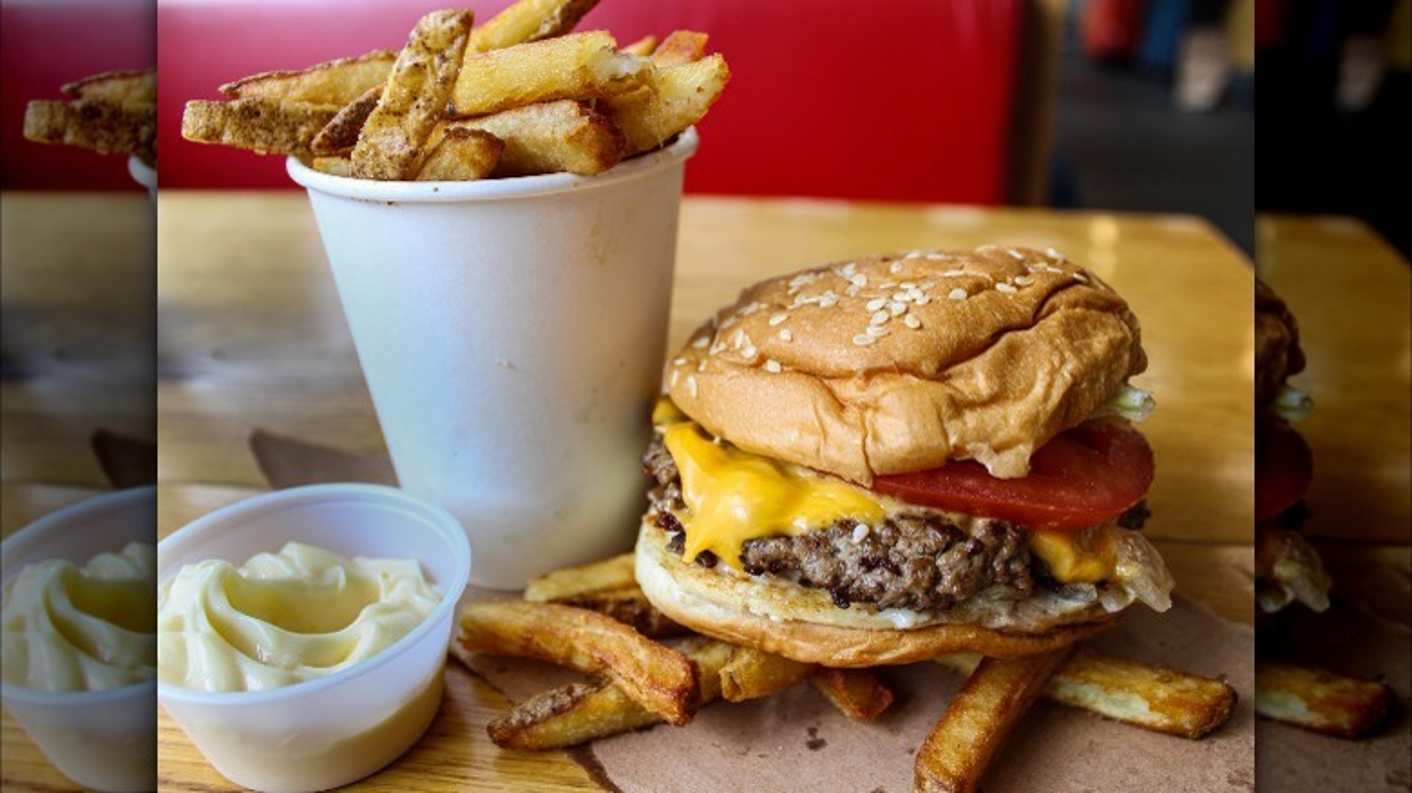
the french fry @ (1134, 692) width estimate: 1.3 cm
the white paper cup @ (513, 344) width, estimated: 9.1 cm
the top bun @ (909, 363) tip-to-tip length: 10.1 cm
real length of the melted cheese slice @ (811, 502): 9.4 cm
